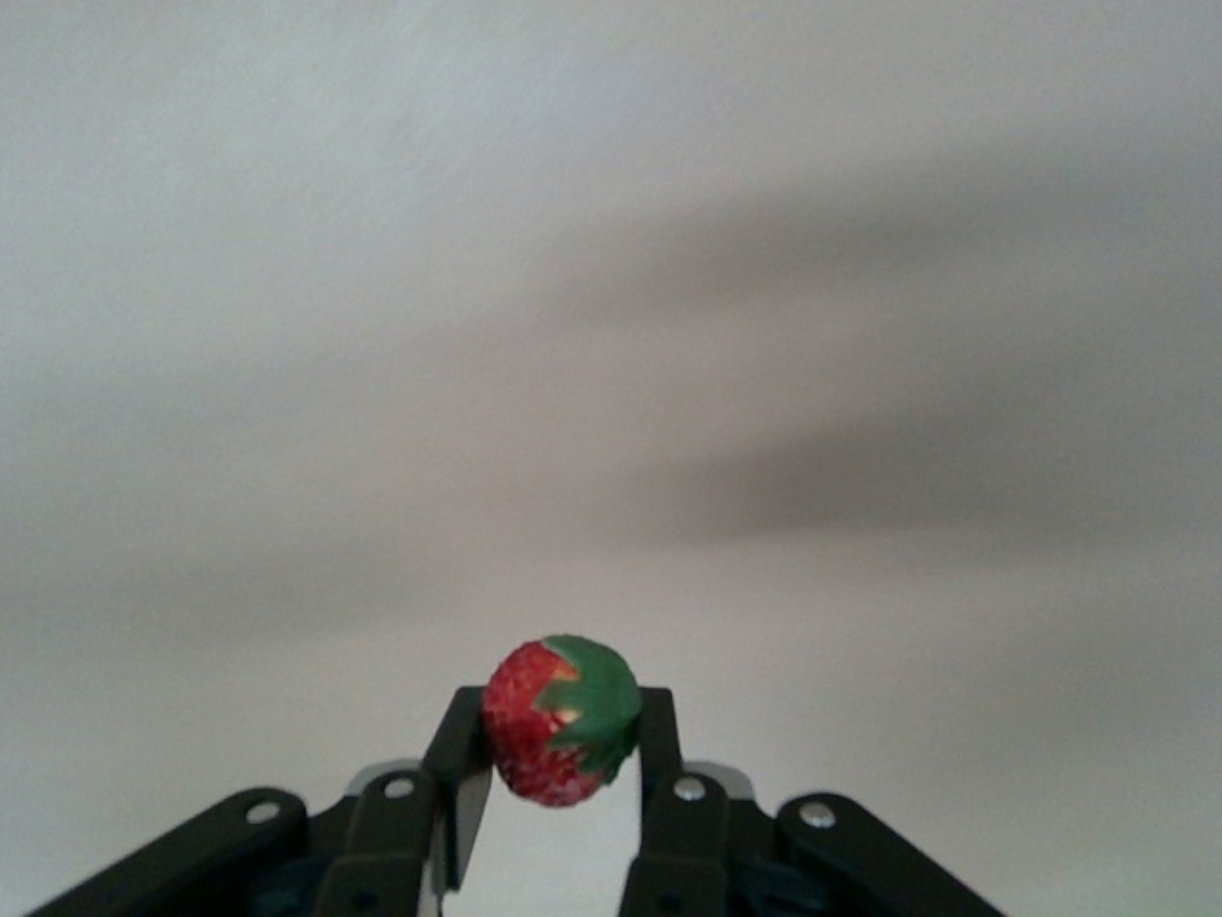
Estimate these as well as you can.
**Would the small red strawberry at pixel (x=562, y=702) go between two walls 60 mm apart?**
yep

